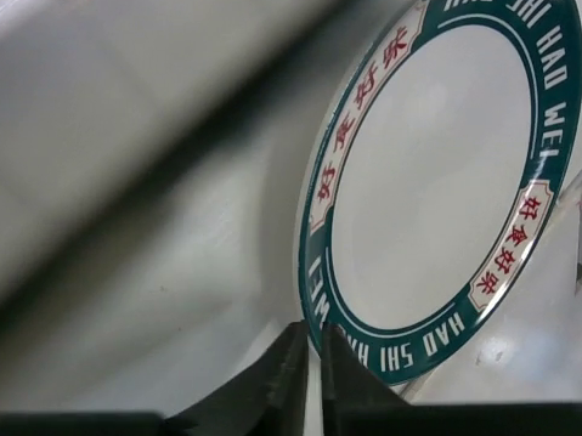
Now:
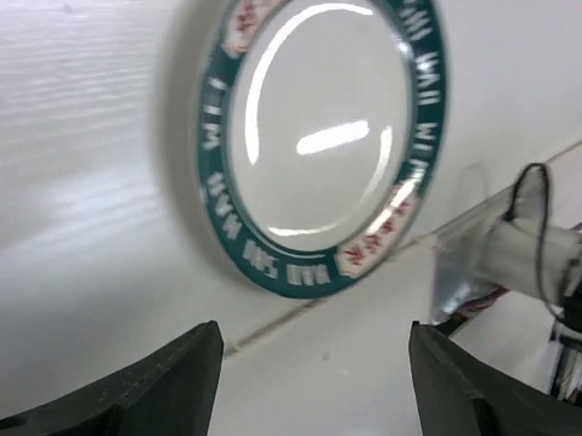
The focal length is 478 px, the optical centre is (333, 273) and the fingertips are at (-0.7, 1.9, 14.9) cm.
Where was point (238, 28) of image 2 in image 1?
[322, 196]
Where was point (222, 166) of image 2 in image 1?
[339, 317]
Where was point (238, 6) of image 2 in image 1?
[316, 181]
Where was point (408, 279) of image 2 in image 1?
[549, 261]
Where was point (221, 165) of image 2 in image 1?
[338, 316]
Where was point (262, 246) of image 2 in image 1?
[394, 342]
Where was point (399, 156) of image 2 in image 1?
[526, 156]
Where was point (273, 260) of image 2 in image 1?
[407, 346]
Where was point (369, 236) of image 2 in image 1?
[501, 255]
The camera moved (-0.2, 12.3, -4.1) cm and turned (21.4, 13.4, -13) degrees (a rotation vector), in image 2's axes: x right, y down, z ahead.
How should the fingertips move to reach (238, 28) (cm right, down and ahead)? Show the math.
Match in image 1: (322, 196)
Lens distortion: small
Corrected for the turn = (322, 196) rotated by (-21.4, -13.4, 13) degrees = (204, 363)
Shift in y = 363 - 28 = 335 px
Pixels from centre = 363 - 273 = 90 px
Depth = (focal length × move down - pixels from centre × move ahead) / shift = (478 × 12.3 - 90 × (-4.1)) / 335 = (5879.4 - (-369)) / 335 = 6248.4 / 335 = 18.7 cm
Right of the camera = (x - centre x) × depth / focal length = (238 - 333) × 18.7 / 478 = -3.7 cm
Down from the camera = (y - centre y) × depth / focal length = (28 - 273) × 18.7 / 478 = -9.6 cm
From the fingertips = (right, down, depth) - fingertips = (-3.7, -9.6, 18.7) - (-0.7, 1.9, 14.9) = (-3.0, -11.5, 3.8) cm
Would closing now pinch that exact spot? no
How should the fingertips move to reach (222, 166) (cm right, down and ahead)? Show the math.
Match in image 1: (339, 317)
Lens distortion: small
Corrected for the turn = (339, 317) rotated by (-21.4, -13.4, 13) degrees = (185, 503)
Shift in y = 503 - 166 = 337 px
Pixels from centre = 503 - 273 = 230 px
Depth = (focal length × move down - pixels from centre × move ahead) / shift = (478 × 12.3 - 230 × (-4.1)) / 337 = (5879.4 - (-943)) / 337 = 6822.4 / 337 = 20.2 cm
Right of the camera = (x - centre x) × depth / focal length = (222 - 333) × 20.2 / 478 = -4.7 cm
Down from the camera = (y - centre y) × depth / focal length = (166 - 273) × 20.2 / 478 = -4.5 cm
From the fingertips = (right, down, depth) - fingertips = (-4.7, -4.5, 20.2) - (-0.7, 1.9, 14.9) = (-4.0, -6.4, 5.3) cm
Would closing now pinch that exact spot? no
